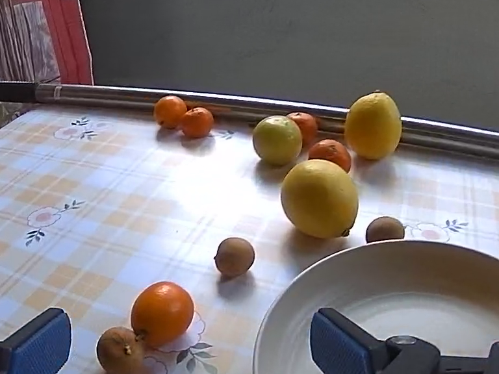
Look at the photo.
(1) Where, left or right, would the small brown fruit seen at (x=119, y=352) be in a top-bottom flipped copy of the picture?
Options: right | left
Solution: left
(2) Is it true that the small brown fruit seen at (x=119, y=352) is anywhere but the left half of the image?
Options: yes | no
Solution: no
